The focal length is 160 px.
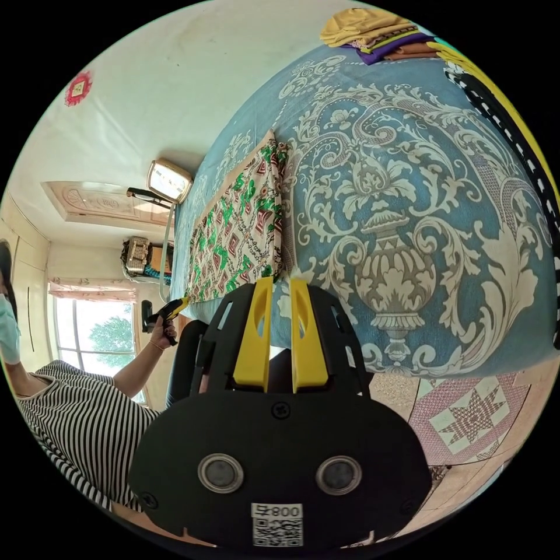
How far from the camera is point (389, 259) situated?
0.146m

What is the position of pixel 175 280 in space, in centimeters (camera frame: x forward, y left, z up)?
(115.7, 86.3, 2.2)

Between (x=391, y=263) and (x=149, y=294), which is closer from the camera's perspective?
(x=391, y=263)

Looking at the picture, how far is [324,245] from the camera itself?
20.9 cm

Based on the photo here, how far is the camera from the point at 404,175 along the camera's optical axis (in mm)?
131

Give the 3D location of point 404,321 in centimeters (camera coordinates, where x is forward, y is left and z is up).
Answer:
(12.8, -11.7, -3.7)

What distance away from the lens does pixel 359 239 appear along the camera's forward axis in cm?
17.4

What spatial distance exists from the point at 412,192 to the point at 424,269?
87 mm

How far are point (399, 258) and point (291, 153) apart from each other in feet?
0.992

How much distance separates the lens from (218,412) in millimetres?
42

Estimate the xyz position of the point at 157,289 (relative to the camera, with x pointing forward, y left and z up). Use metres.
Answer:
(3.018, 2.800, -0.121)

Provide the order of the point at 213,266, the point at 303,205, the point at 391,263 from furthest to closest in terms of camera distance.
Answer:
the point at 213,266 → the point at 303,205 → the point at 391,263

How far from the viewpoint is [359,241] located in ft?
0.571

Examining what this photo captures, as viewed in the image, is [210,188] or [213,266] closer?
[213,266]

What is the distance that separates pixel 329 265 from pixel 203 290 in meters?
0.485

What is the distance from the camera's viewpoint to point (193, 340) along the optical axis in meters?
0.573

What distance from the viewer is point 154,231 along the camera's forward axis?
218.0 centimetres

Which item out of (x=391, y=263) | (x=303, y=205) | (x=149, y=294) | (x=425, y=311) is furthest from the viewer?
(x=149, y=294)

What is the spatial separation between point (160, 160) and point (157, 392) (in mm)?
4482

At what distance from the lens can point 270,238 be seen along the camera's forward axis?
0.263 metres

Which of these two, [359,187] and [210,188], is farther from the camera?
[210,188]

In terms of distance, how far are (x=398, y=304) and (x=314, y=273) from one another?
111mm

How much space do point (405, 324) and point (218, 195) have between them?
677 mm
